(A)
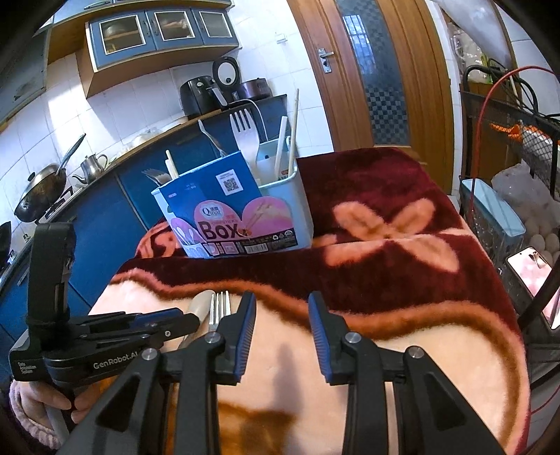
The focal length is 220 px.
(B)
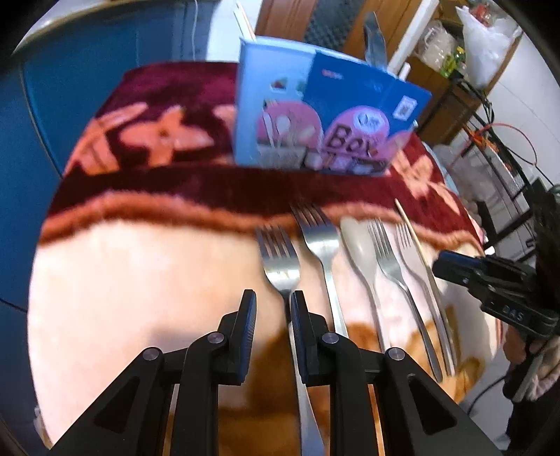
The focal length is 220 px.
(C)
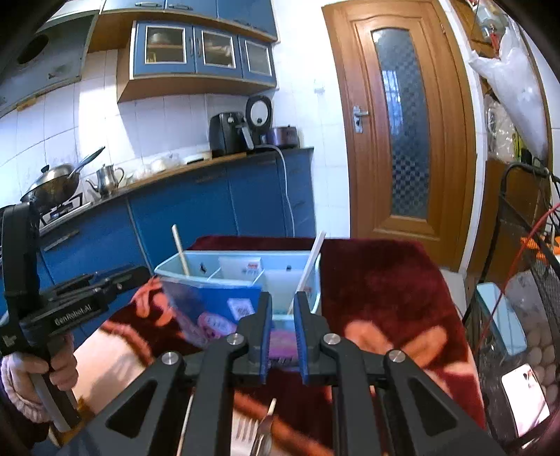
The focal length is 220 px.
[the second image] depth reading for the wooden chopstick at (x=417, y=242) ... 7.5 inches
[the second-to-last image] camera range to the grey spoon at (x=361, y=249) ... 6.3 inches
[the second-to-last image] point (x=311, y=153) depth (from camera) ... 7.0 inches
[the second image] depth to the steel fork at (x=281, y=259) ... 5.4 inches
